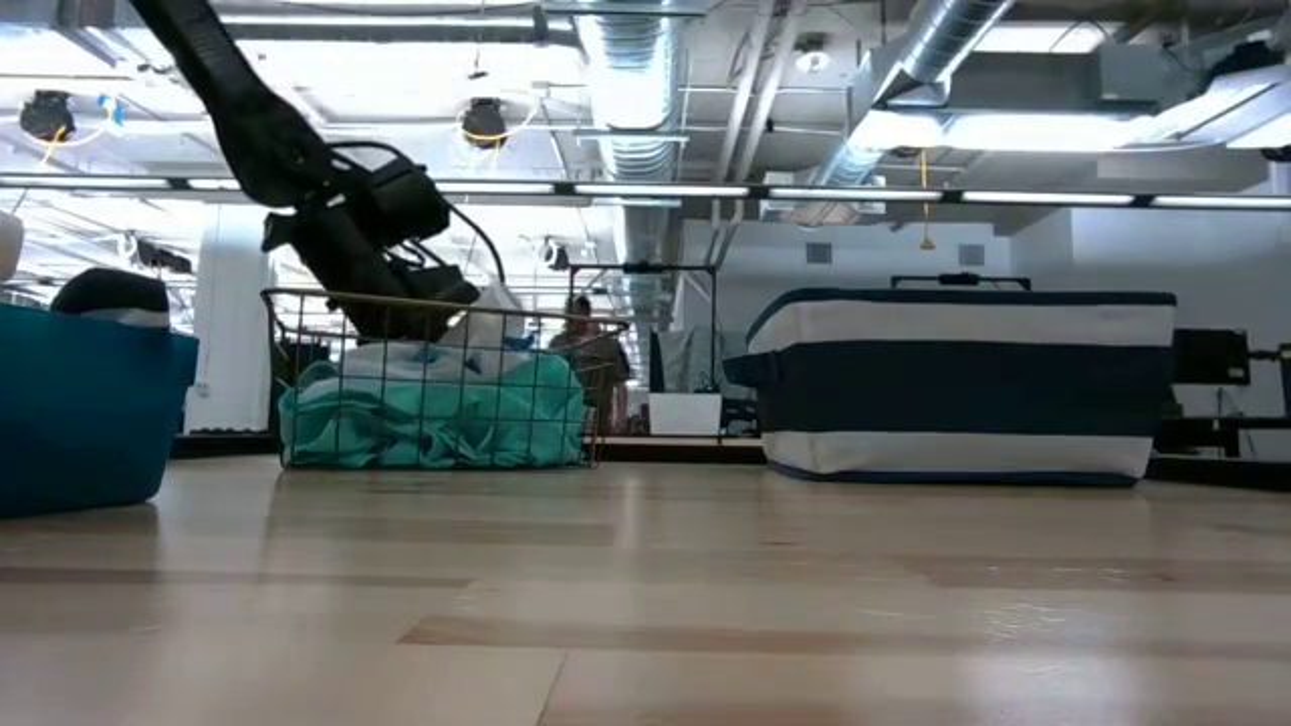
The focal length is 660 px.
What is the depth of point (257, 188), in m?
0.523
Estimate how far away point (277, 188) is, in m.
0.512
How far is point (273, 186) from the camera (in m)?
0.510
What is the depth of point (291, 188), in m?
0.523
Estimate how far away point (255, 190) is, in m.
0.527
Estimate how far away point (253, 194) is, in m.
0.533
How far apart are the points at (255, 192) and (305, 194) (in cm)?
4.0
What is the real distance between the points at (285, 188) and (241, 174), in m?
0.042
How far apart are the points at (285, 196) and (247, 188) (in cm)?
3.8
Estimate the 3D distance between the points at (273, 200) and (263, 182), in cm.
2.4
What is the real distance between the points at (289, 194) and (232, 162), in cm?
5.5
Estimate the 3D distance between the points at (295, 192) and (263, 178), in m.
0.024
